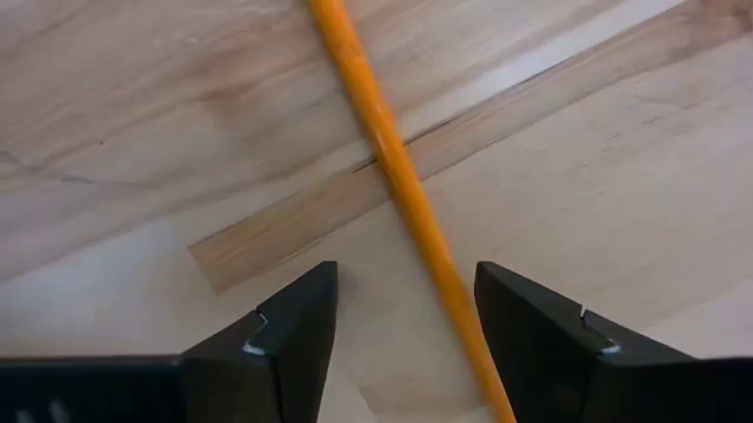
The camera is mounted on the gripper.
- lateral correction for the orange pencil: left
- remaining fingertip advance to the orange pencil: 0.012m
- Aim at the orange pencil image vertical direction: up
